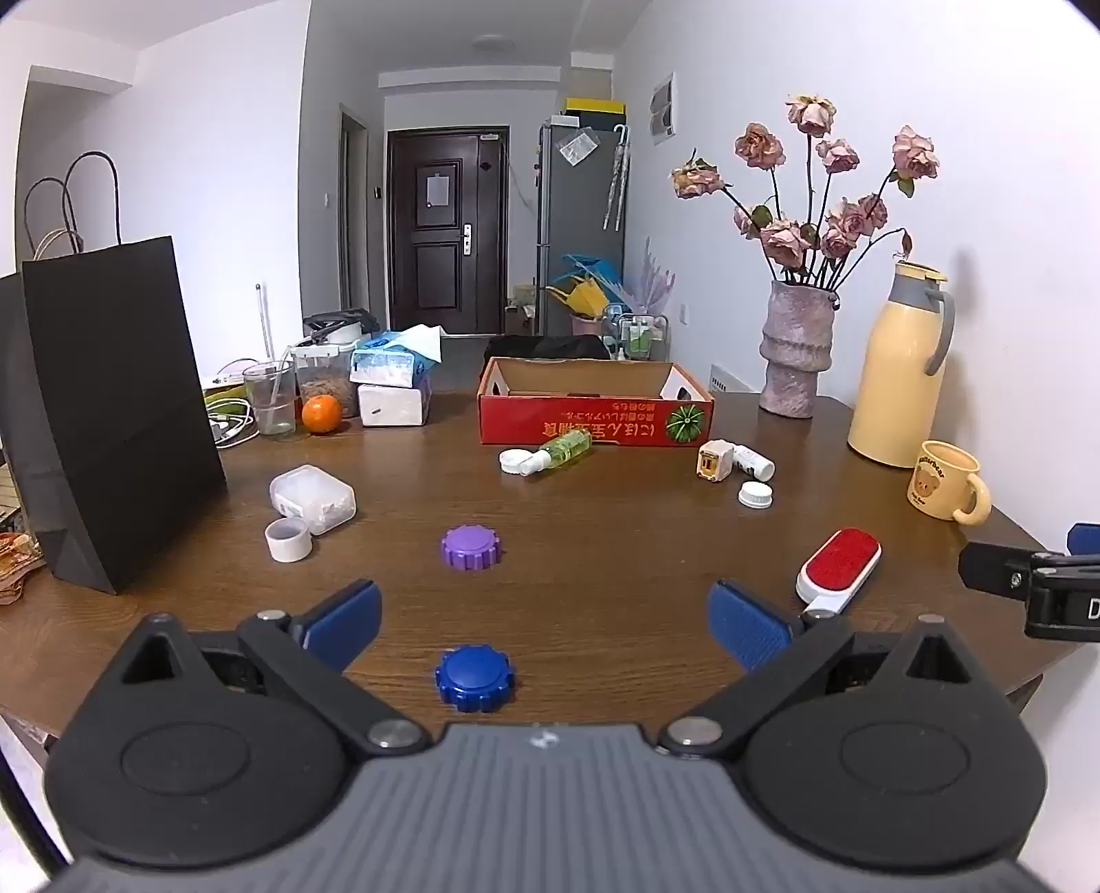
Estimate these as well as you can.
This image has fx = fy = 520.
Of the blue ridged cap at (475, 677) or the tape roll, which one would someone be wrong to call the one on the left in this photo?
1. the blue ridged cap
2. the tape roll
1. the blue ridged cap
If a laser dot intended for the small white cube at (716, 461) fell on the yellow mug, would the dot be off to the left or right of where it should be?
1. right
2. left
1. right
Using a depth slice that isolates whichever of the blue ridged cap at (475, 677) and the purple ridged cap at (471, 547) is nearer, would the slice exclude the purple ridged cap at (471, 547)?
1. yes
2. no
1. yes
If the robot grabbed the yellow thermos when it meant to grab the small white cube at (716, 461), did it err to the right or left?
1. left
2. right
2. right
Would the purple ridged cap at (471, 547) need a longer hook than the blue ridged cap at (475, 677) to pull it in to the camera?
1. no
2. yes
2. yes
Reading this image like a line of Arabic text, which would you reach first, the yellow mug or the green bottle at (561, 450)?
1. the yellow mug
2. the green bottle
1. the yellow mug
